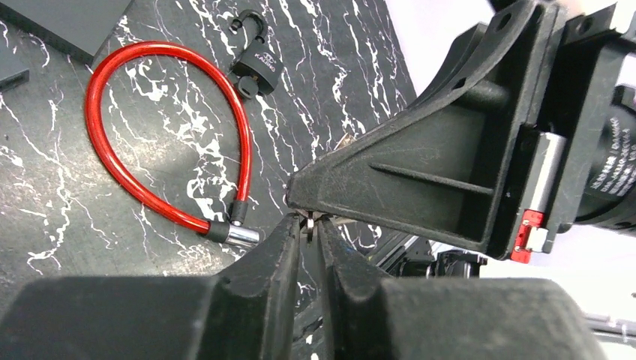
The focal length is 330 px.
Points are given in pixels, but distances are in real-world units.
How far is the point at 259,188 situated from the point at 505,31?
0.331m

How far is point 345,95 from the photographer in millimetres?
548

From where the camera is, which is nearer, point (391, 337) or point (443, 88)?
point (391, 337)

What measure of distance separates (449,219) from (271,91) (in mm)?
338

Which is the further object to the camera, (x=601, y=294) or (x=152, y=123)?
(x=601, y=294)

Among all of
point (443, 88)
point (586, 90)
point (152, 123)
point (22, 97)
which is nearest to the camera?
point (586, 90)

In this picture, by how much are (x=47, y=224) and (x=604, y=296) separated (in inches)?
35.28

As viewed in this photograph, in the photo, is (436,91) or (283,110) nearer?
(436,91)

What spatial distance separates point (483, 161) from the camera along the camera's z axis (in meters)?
0.133

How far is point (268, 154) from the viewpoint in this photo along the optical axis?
0.431 meters

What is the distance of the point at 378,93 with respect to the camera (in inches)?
24.03

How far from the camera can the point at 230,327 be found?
4.4cm

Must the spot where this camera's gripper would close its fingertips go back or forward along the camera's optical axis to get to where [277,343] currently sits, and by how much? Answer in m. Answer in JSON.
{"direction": "back", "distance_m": 0.080}

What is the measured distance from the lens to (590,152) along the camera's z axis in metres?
0.115

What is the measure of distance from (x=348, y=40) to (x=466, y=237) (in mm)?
522

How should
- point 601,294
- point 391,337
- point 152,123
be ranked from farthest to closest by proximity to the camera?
point 601,294
point 152,123
point 391,337

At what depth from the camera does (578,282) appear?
0.651 m

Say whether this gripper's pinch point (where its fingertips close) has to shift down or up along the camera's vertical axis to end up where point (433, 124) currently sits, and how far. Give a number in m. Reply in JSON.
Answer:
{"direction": "up", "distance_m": 0.042}

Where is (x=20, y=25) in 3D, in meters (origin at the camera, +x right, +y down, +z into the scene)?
(-0.251, -0.136, 0.277)

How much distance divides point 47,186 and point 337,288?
31.7 centimetres

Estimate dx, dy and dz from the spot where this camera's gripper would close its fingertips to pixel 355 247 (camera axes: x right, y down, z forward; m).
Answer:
(0.072, 0.084, 0.367)

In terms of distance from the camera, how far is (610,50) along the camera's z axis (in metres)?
0.112

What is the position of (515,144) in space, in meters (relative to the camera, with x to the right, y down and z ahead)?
(0.078, -0.015, 0.124)

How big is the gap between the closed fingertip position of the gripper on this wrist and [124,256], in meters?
0.243

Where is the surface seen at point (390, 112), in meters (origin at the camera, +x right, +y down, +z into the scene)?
(0.151, -0.137, 0.626)

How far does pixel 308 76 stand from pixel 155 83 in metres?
0.229

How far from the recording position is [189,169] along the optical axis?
0.360 metres
